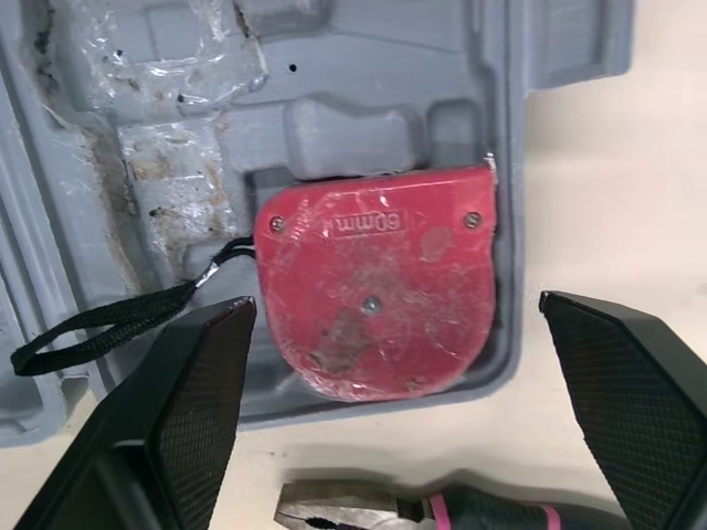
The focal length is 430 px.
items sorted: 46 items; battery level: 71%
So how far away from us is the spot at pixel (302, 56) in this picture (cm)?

10.6

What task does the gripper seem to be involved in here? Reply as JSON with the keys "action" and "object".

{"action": "picking up or putting away", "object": "tape measure"}

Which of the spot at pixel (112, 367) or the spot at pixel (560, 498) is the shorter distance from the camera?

spot at pixel (112, 367)

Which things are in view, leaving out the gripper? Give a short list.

Tape measure with wrist strap, grey plastic case, pliers, pale tabletop

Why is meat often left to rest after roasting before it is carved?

Resting lets the juices settle back through the meat, so less runs out when it is cut.

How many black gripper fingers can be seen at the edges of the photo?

Two fingers

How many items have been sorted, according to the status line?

46 items

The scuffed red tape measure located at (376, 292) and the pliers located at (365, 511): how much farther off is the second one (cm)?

3.7

